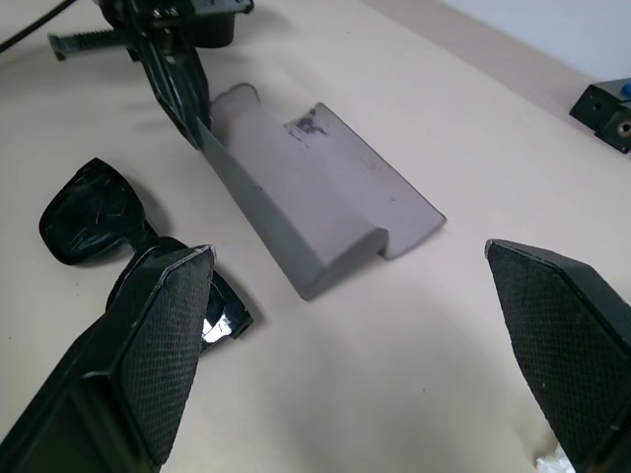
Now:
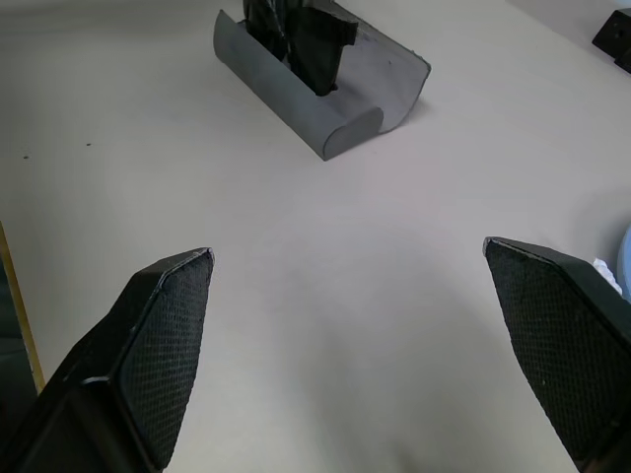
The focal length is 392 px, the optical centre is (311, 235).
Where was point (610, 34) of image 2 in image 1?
[587, 107]
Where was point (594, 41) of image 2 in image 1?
[571, 113]
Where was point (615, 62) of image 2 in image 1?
[596, 135]
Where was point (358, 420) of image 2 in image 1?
out of view
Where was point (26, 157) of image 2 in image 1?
out of view
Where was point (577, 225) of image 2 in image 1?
hidden
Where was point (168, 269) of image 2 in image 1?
on the gripper
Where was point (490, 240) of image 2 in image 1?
on the gripper
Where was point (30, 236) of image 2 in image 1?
out of view
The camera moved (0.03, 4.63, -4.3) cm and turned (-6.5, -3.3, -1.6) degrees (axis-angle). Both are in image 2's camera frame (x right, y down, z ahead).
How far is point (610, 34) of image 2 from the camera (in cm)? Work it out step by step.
In image 1: (587, 107)
Lens distortion: small
Without the rotation = (587, 107) rotated by (6.5, 3.3, 1.6) degrees = (641, 57)
Parallax in x = 641 - 610 = 31 px
Pixels from centre = 641 - 311 = 330 px
Depth = (focal length · move right - pixels from centre · move ahead) / parallax = (392 · 0.03 - 330 · (-4.3)) / 31 = (11.76 - (-1419)) / 31 = 1430.76 / 31 = 46.2 cm
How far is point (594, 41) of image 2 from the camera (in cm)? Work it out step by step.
In image 1: (571, 113)
Lens distortion: small
Without the rotation = (571, 113) rotated by (6.5, 3.3, 1.6) degrees = (622, 64)
Parallax in x = 622 - 594 = 28 px
Pixels from centre = 622 - 311 = 311 px
Depth = (focal length · move right - pixels from centre · move ahead) / parallax = (392 · 0.03 - 311 · (-4.3)) / 28 = (11.76 - (-1337.3)) / 28 = 1349.06 / 28 = 48.2 cm
